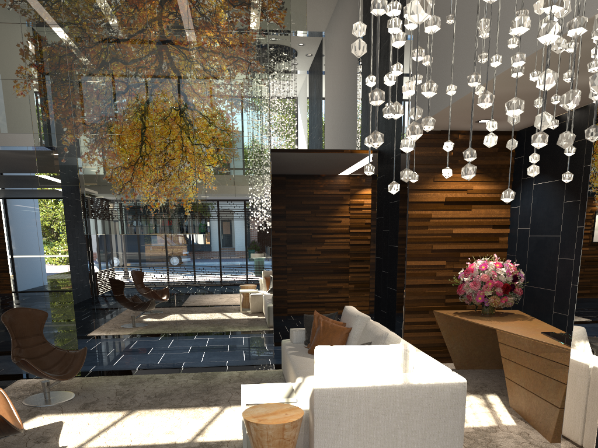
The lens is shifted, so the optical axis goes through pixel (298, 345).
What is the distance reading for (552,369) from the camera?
13.3 ft

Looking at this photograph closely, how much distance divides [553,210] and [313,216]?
5.48 m

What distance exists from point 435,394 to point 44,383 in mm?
3885

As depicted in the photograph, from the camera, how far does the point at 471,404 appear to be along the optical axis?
4873mm

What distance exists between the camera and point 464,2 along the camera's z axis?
14.2 ft

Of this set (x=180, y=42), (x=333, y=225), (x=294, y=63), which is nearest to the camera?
(x=180, y=42)

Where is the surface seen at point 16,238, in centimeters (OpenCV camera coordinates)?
(-857, -321, 1526)

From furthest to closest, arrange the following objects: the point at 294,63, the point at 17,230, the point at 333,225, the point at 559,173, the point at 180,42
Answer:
the point at 17,230, the point at 333,225, the point at 294,63, the point at 180,42, the point at 559,173

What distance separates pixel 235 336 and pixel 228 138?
275 centimetres

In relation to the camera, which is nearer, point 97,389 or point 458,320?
point 97,389

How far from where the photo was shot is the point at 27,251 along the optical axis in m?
15.4

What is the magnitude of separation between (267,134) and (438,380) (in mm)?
4088

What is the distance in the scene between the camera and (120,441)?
4.06 metres

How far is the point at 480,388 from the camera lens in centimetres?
536

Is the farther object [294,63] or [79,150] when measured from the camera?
[294,63]

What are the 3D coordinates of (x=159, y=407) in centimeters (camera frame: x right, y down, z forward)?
(-135, 61, 487)

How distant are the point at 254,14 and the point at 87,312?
14.3 feet

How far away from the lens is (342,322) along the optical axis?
519 centimetres

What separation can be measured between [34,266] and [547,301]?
14.9 meters

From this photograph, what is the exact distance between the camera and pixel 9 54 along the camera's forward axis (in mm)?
5561

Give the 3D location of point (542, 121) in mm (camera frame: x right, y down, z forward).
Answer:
(595, -545, 1228)

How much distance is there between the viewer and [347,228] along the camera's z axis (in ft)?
33.5
